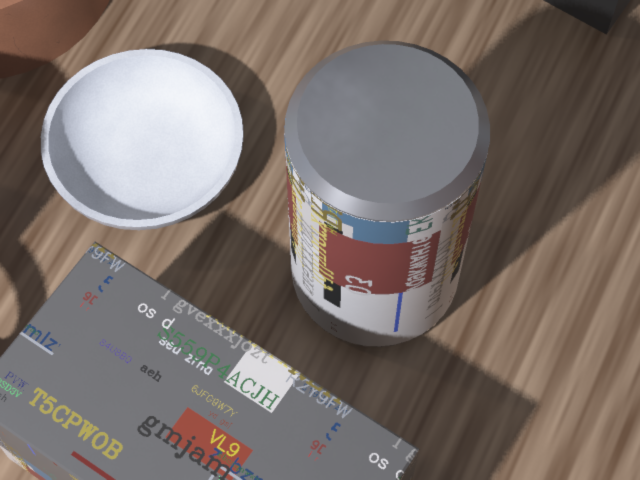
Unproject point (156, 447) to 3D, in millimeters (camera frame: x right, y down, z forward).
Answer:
(-53, 67, 449)

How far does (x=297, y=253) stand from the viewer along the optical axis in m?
0.500

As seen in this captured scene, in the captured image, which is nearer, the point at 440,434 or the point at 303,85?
the point at 303,85

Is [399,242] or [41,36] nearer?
[399,242]

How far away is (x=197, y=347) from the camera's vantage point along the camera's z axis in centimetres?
46.3

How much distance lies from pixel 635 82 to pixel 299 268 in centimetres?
17.9

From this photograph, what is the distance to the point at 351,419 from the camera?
0.453 meters

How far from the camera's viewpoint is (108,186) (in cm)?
56.4

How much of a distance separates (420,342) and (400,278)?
0.235ft

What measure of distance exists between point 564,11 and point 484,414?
18.7cm

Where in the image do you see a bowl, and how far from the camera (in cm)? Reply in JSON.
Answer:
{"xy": [142, 139], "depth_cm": 57.3}

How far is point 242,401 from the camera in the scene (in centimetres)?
45.5

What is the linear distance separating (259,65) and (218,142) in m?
0.045

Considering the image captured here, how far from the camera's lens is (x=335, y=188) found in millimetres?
431

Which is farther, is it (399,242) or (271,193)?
(271,193)

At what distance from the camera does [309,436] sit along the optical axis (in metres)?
0.450

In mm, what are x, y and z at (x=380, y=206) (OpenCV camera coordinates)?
(19, -10, 429)

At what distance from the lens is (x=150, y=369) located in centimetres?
46.0
